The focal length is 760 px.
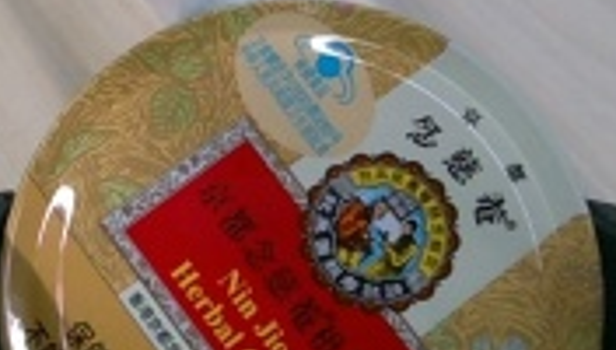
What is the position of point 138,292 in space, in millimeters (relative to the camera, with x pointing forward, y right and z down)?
(72, -17, 11)

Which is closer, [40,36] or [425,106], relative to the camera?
[425,106]

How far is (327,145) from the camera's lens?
0.250 feet

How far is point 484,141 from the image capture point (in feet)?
0.26

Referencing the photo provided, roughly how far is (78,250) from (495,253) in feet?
0.13

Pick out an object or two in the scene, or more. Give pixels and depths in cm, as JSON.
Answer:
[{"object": "round gold candy tin", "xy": [302, 295], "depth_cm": 7.4}]

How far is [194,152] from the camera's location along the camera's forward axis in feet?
0.24

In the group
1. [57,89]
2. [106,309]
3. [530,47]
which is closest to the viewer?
[106,309]

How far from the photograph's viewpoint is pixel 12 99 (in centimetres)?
25.5

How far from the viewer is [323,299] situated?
74 millimetres

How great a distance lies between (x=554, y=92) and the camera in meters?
0.29

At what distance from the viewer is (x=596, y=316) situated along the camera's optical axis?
0.255 ft

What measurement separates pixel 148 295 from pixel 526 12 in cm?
25.4

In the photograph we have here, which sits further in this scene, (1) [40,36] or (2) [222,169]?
(1) [40,36]

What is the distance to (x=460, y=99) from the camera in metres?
0.08

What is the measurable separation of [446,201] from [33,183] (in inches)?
1.61

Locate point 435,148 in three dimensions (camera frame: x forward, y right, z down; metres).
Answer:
(0.078, 0.012, -0.003)

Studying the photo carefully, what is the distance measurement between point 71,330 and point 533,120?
0.164 ft
